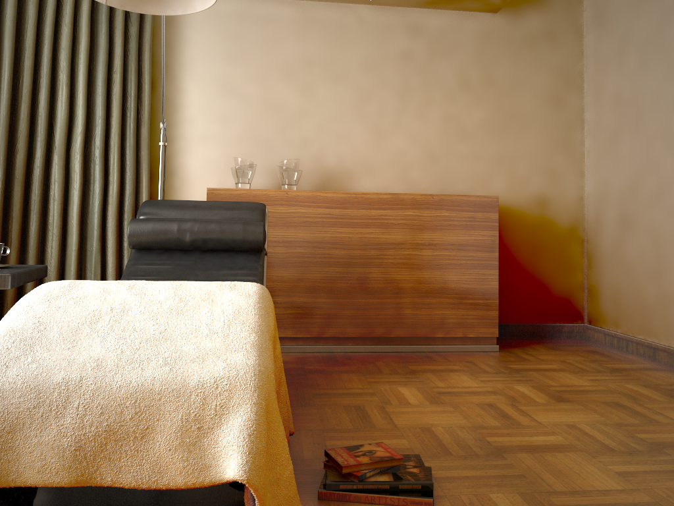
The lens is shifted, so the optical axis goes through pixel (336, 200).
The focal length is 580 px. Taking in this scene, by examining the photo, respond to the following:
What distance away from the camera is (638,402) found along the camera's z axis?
7.69 feet

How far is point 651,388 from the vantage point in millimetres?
2572

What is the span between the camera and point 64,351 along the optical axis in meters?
1.18

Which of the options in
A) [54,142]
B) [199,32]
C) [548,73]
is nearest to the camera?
[54,142]

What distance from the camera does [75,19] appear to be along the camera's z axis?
3125mm

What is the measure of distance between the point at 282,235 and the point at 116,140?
1.06 metres

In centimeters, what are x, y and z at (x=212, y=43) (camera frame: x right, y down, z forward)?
(-79, -100, 369)

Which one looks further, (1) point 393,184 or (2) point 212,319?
(1) point 393,184

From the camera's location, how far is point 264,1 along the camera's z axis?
3.74 m

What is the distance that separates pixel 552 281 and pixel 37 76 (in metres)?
3.30

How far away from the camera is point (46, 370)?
44.2 inches

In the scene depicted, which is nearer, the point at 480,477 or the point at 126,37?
the point at 480,477

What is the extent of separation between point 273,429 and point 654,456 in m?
1.28

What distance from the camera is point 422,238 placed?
10.9 ft

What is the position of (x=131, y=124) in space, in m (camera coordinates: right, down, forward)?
(-1.16, -0.43, 3.30)

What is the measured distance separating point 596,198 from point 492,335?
1211mm

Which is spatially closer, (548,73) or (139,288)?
(139,288)

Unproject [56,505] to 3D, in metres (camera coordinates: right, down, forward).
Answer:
(-0.66, 0.71, 1.36)

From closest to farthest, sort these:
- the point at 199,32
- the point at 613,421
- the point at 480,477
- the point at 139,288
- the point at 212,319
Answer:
1. the point at 212,319
2. the point at 139,288
3. the point at 480,477
4. the point at 613,421
5. the point at 199,32

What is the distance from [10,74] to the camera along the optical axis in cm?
281

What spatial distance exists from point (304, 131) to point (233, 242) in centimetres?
144

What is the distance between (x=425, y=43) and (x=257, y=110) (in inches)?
47.2

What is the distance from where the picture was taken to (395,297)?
3284 millimetres
